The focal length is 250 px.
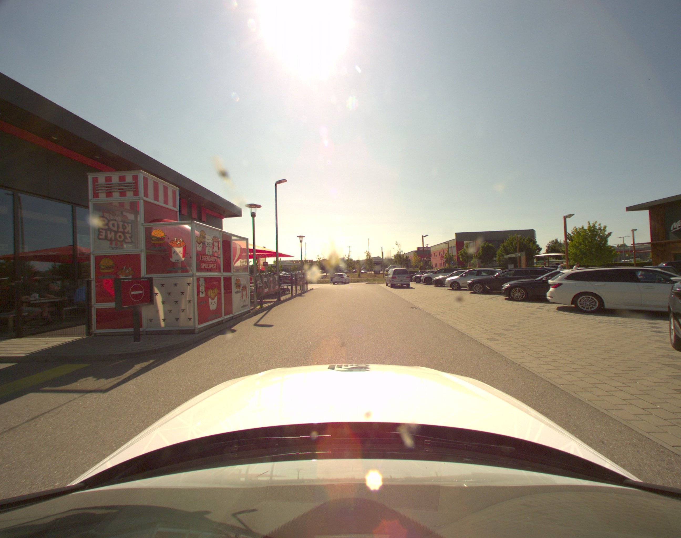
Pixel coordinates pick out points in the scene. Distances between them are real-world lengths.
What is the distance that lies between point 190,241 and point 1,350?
3.79 metres

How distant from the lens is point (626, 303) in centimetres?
766

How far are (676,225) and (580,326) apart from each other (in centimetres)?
4444

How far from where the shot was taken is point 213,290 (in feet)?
21.6

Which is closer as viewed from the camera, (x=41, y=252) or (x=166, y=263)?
(x=166, y=263)

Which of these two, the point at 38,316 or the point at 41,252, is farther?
the point at 41,252

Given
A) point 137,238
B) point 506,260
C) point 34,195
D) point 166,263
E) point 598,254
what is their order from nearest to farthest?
point 166,263 → point 137,238 → point 34,195 → point 598,254 → point 506,260

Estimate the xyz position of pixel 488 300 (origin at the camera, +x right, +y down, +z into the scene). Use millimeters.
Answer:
(6596, 1521, 11772)

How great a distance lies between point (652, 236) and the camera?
34.9m

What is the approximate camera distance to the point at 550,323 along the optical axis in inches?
272

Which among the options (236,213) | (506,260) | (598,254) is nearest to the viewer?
(236,213)

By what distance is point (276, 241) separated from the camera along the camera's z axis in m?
12.7

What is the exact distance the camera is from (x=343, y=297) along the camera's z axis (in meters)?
14.5

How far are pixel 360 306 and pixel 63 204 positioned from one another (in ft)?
38.1

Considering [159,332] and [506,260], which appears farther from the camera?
[506,260]

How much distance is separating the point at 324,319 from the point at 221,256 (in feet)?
11.4

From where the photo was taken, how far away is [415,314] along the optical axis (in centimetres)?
874

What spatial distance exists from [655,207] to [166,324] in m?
54.9

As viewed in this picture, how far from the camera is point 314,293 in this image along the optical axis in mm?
16794

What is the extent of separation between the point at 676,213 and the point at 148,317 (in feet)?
177

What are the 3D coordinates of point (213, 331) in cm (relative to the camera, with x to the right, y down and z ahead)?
(-320, 154, 622)

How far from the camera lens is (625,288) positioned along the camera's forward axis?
7.64m

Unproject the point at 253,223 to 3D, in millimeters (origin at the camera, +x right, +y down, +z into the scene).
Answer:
(-3678, -1748, 10211)
